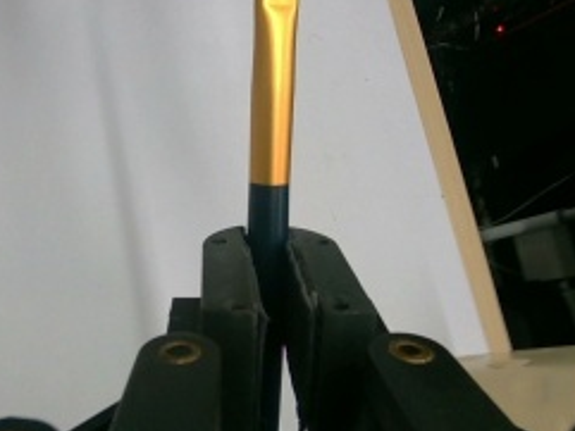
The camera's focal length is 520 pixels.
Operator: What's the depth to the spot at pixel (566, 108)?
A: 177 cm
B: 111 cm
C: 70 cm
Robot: A
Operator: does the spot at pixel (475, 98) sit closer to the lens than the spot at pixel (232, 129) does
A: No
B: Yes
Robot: A
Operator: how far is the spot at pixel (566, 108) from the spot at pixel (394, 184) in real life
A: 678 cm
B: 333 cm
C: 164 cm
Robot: C
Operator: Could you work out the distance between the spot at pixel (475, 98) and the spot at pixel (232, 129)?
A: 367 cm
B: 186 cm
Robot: B
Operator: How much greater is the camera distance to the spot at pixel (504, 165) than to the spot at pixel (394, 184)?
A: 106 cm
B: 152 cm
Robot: B
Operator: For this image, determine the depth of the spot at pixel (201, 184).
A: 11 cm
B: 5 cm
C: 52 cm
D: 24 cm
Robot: D
